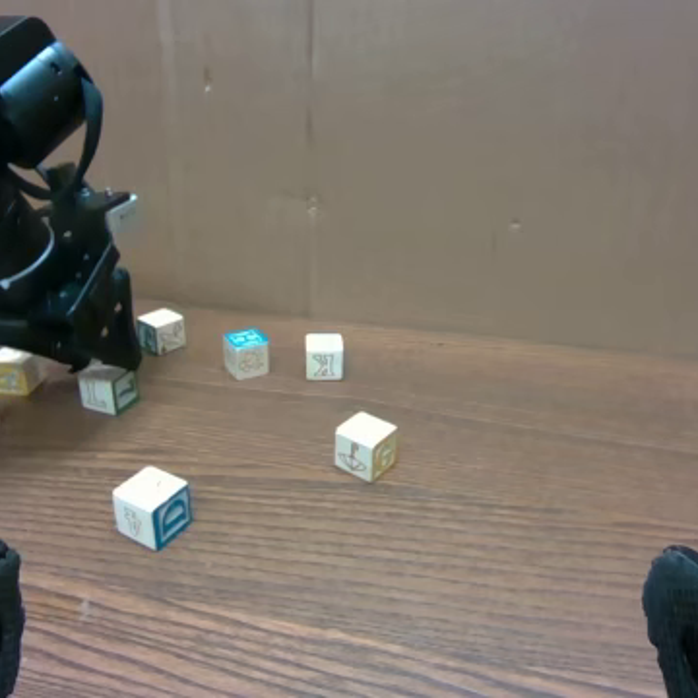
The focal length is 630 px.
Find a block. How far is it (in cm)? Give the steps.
Location: (152, 505)
Edges: (124, 535), (180, 478)
Size in pixels = sqrt((180 - 124)**2 + (535 - 478)**2) = 80 px
Actual size ~ 4.4 cm
Depth = focal length * actual size / size in pixels = 630 * 4.4 / 80 = 34.6 cm
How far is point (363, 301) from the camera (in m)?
0.639
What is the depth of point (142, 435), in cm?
45.1
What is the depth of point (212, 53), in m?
0.571
